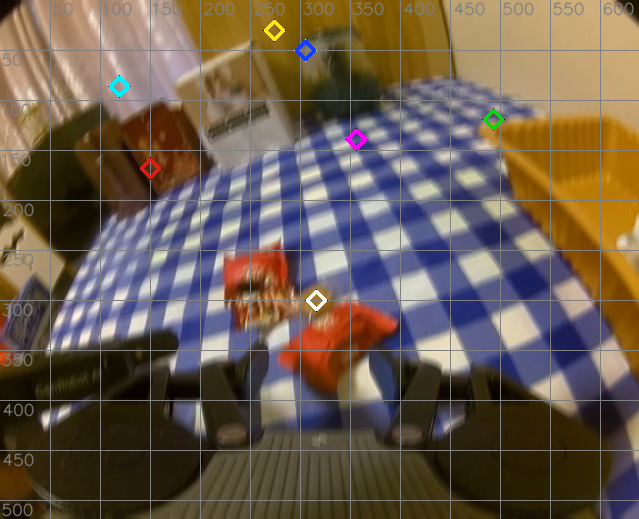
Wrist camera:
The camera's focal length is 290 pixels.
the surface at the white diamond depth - 21.8 cm
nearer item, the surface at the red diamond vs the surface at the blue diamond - the surface at the blue diamond
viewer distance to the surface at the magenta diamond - 40.2 cm
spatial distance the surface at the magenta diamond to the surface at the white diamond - 28.9 cm
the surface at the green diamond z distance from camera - 34.3 cm
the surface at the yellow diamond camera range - 41.7 cm
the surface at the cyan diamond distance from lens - 98.6 cm
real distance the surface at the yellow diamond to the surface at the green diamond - 41.9 cm
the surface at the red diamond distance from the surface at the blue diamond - 34.7 cm
